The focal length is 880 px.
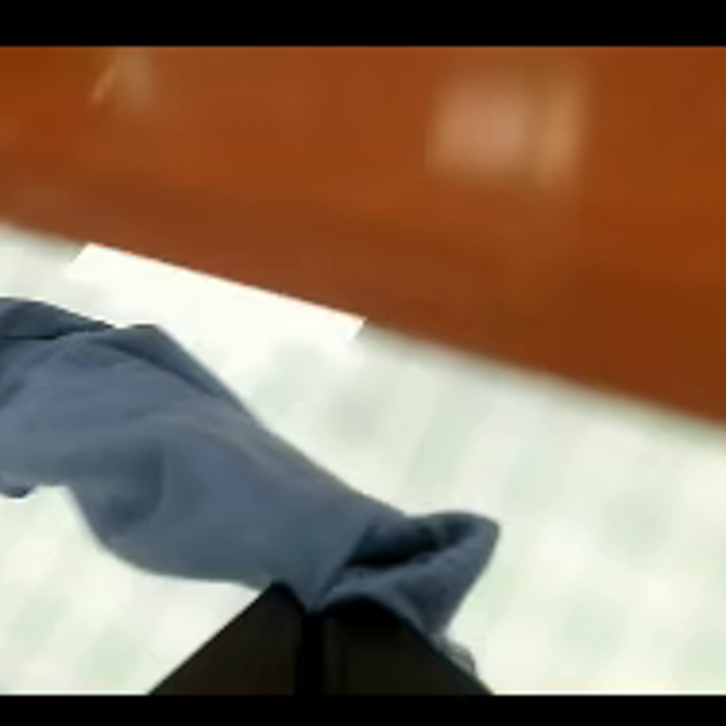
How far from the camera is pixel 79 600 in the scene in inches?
26.64

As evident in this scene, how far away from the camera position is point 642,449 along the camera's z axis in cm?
66.4

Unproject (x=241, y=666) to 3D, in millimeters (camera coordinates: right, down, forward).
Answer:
(-19, 47, 135)

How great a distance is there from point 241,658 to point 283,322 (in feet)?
2.161

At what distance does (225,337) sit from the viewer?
2.595 feet

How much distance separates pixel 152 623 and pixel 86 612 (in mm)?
58

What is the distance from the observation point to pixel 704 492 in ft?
2.098

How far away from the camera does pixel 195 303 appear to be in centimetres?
81.8

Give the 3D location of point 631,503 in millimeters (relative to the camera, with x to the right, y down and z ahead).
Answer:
(192, 102, 645)

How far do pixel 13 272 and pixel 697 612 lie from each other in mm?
694

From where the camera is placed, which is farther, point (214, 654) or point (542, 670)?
point (542, 670)

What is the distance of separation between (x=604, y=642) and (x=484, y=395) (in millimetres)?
209

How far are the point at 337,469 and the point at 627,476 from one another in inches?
8.54

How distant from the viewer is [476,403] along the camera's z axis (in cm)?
70.8

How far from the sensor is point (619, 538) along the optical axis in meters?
0.632

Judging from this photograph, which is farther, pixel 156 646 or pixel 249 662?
pixel 156 646

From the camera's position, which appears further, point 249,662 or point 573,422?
point 573,422

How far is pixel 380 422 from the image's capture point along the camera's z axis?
715 mm

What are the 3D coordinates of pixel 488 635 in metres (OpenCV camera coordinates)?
(0.087, 0.189, 0.610)

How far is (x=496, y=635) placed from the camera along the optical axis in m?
0.609

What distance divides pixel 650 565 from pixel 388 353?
0.872ft
